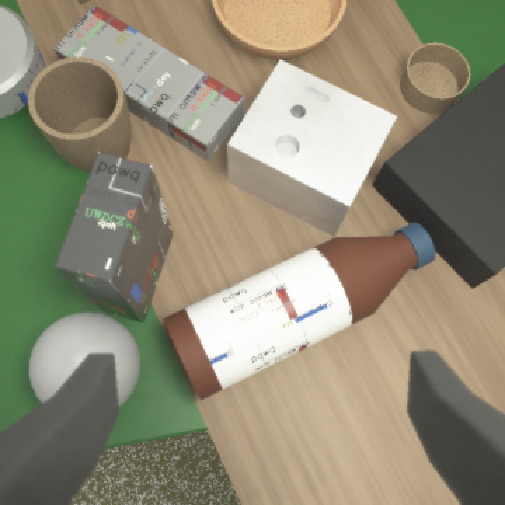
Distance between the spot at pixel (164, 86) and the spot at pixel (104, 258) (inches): 7 inches
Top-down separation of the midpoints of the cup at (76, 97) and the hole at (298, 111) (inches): 6 inches
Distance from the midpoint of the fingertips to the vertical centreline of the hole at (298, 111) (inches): 8 inches
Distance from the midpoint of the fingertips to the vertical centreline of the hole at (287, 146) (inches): 7 inches
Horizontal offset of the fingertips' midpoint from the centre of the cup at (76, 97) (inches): 9 inches
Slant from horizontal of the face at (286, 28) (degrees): 0°
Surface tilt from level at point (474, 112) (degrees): 0°
